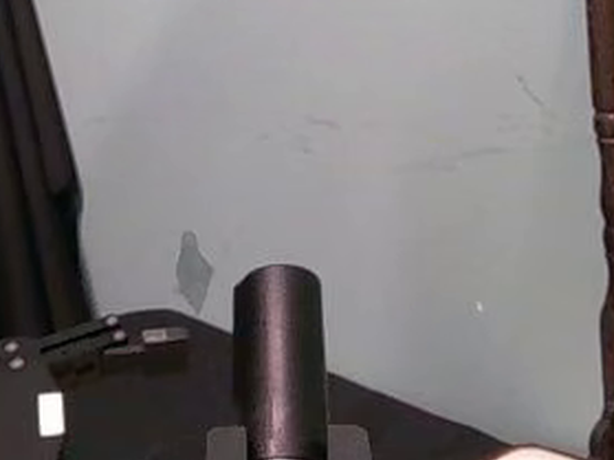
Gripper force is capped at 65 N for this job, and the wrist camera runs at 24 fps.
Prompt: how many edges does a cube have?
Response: A cube has 12 edges.

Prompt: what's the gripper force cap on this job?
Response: The gripper force is capped at 65 N.

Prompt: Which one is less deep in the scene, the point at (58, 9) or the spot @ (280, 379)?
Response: The spot @ (280, 379)

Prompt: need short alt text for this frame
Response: Dark cylinder in front of a scuffed pale wall

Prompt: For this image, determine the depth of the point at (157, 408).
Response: 0.63 m

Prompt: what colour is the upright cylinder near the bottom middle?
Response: black

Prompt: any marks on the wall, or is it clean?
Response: scuffs, scratches and a darker grey patch

